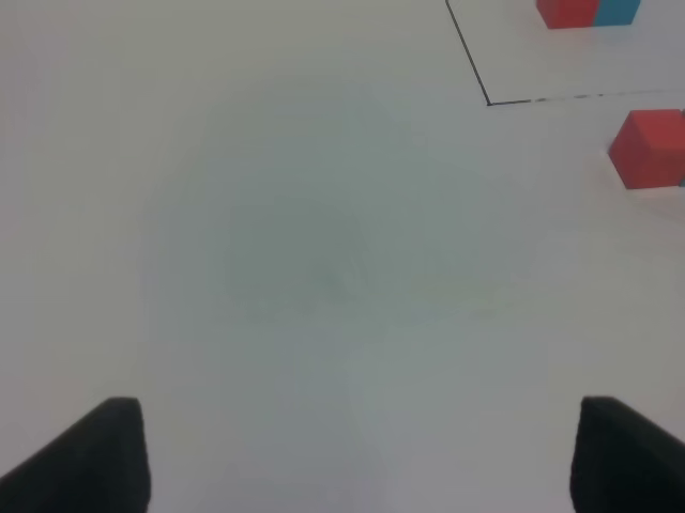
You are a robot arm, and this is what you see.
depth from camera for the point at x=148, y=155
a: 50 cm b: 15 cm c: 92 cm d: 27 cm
a
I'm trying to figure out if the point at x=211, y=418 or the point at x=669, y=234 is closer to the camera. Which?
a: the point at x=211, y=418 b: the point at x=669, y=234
a
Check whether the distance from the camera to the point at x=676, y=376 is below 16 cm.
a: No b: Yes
a
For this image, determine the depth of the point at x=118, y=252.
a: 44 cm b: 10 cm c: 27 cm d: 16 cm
a
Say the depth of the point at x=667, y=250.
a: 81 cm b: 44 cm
b
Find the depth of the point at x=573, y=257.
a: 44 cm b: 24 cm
a
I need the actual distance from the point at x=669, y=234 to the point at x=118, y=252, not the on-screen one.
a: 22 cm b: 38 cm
b
